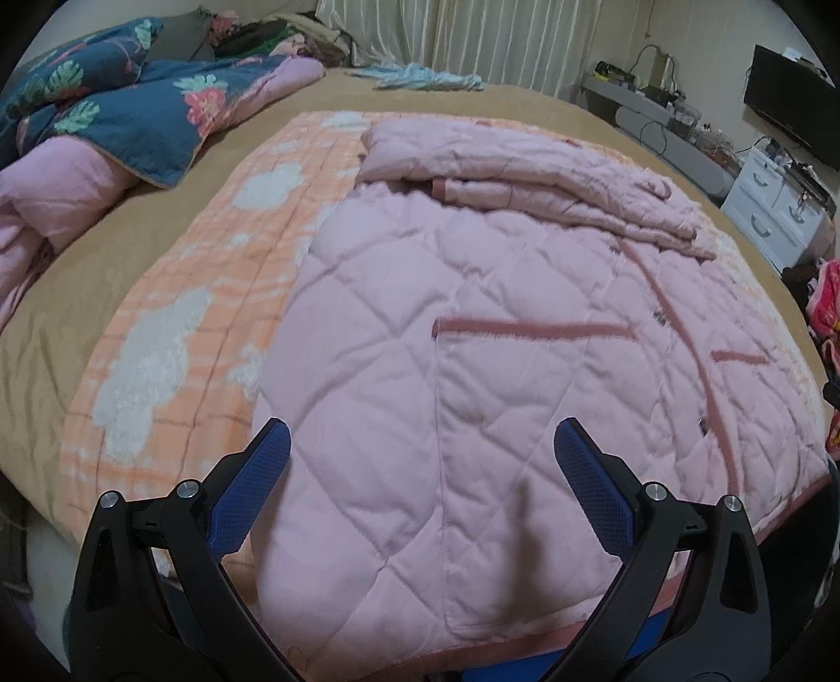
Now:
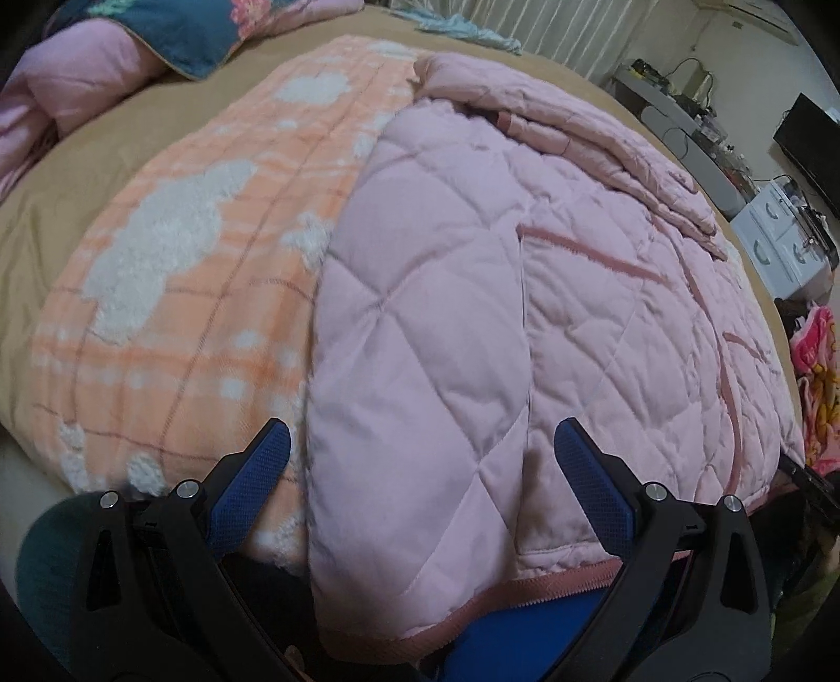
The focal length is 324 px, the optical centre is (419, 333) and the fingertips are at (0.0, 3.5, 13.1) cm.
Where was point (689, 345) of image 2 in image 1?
[653, 395]
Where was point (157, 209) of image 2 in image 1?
[139, 343]
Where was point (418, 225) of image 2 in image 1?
[320, 358]
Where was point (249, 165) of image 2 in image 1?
[206, 295]
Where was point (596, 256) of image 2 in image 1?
[526, 331]
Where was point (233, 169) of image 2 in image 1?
[194, 299]
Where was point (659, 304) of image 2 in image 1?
[606, 364]
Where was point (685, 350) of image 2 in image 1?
[645, 404]
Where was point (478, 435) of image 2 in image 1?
[379, 540]
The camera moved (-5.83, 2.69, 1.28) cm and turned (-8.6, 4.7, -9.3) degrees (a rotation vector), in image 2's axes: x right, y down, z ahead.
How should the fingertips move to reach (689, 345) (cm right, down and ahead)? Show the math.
Match in image 1: (653, 395)
Lens distortion: too large to triangulate
Depth by eye ≈ 16.2 cm
Right of the camera ≈ 18.3 cm
Down from the camera ≈ 0.8 cm
Offset = (right, down, depth) − fingertips = (18.3, 0.8, 16.2) − (0.0, 3.5, 13.1) = (18.3, -2.7, 3.1) cm
Would closing now pinch that exact spot? no
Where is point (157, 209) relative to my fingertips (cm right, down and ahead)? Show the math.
Match in image 1: (139, 343)
Lens distortion: too large to triangulate
Depth by eye ≈ 14.7 cm
Right of the camera ≈ -17.1 cm
Down from the camera ≈ -8.1 cm
Offset = (right, down, depth) − fingertips = (-17.1, -8.1, 14.7) − (0.0, 3.5, 13.1) = (-17.1, -11.6, 1.6) cm
Would closing now pinch that exact spot? no
